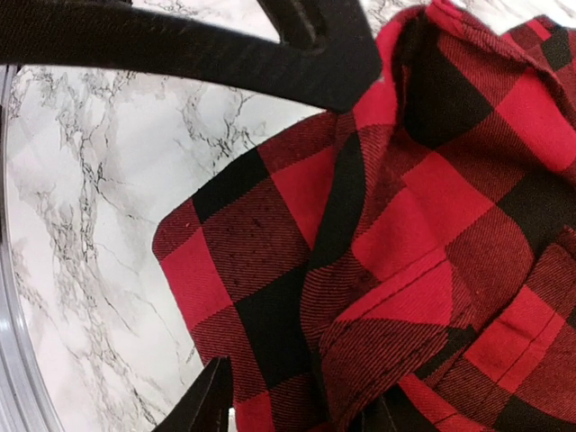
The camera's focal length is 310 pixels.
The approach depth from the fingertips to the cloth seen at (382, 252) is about 1.3 centimeters.
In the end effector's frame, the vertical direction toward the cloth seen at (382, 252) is up.
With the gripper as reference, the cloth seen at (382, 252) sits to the right.
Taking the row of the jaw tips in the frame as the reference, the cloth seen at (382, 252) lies above it.
